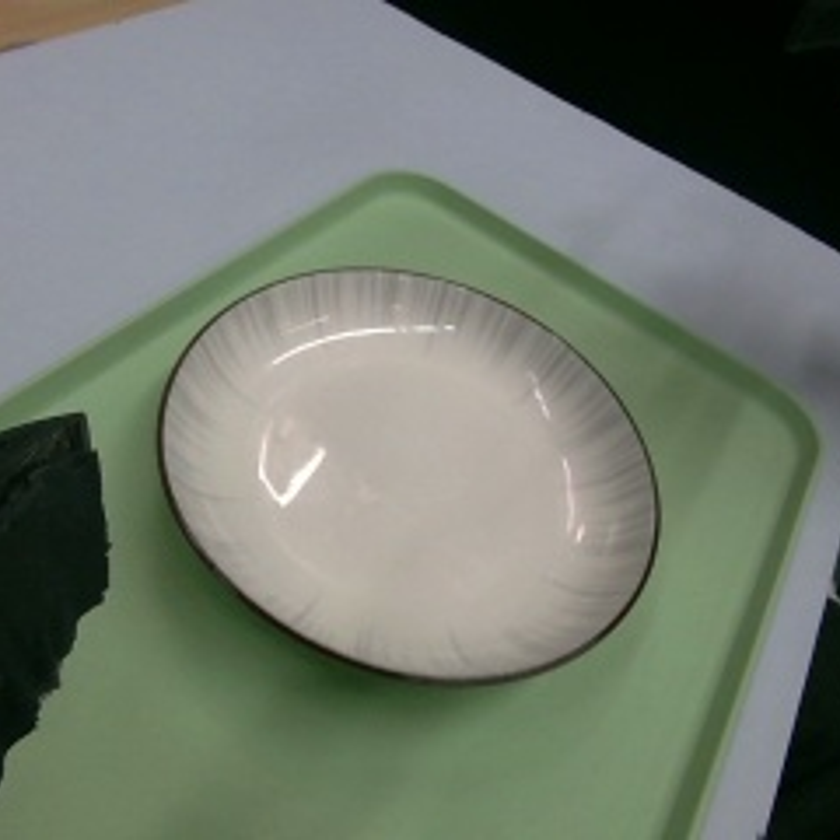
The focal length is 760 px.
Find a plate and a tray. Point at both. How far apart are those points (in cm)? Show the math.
Plate: pixel (407, 463), depth ≈ 29.7 cm
Tray: pixel (215, 733), depth ≈ 22.5 cm
Gap across the image ≈ 9.6 cm
Depth gap = 29.7 - 22.5 = 7.2 cm
Distance = √(gap across the image² + depth gap²) = √(9.6² + 7.2²) = 12.0 cm
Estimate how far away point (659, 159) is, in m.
0.53
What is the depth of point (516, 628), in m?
0.26
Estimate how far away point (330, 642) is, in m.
0.23
